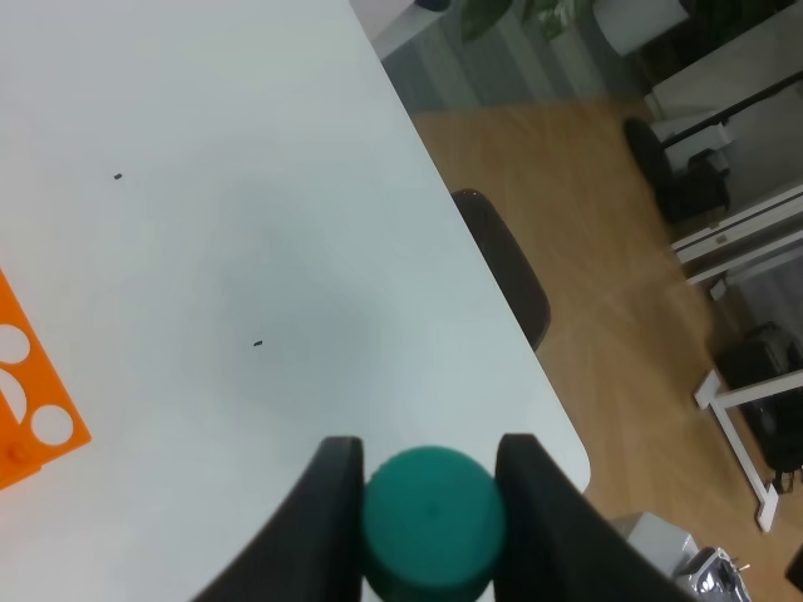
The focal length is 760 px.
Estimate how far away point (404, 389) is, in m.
0.52
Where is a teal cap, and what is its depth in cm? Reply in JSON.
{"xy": [433, 517], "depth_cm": 10.2}
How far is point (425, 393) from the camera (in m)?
0.53
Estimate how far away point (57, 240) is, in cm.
38.0
